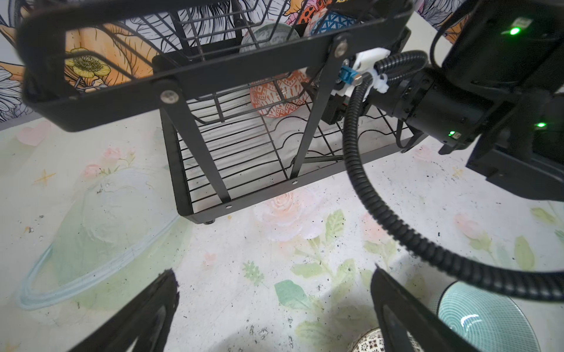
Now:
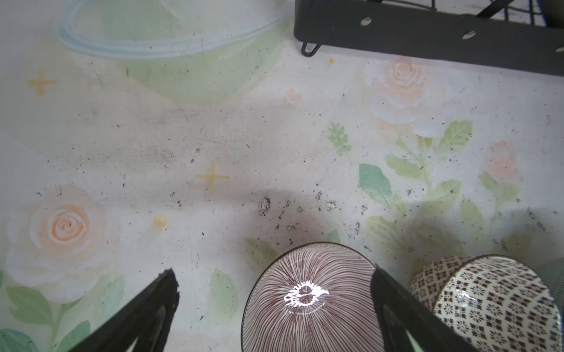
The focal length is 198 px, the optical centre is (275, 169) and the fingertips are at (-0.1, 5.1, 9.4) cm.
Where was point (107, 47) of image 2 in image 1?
[60, 292]
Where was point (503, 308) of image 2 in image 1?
out of view
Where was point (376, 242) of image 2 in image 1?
[310, 346]
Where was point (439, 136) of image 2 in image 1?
[322, 232]
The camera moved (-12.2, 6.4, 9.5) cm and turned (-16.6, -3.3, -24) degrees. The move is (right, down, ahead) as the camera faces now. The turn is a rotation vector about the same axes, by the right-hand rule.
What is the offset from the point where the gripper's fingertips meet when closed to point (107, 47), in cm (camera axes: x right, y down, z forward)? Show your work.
In image 1: (60, 292)
Lens distortion: small, but non-square pixels can throw off triangulation
Estimated depth ≈ 20.2 cm
Right of the camera ≈ -17.2 cm
Down from the camera ≈ -11.7 cm
Offset = (right, down, depth) − fingertips = (-17.2, -11.7, 20.2) − (-0.1, 5.1, 9.4) = (-17.1, -16.8, 10.8) cm
Between the fingers? no
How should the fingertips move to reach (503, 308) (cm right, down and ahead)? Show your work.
In image 1: out of view, so can't triangulate
Estimated depth ≈ 18.5 cm
Right of the camera ≈ 21.4 cm
Down from the camera ≈ 12.1 cm
Offset = (right, down, depth) − fingertips = (21.4, 12.1, 18.5) − (-0.1, 5.1, 9.4) = (21.5, 7.0, 9.1) cm
Between the fingers? no
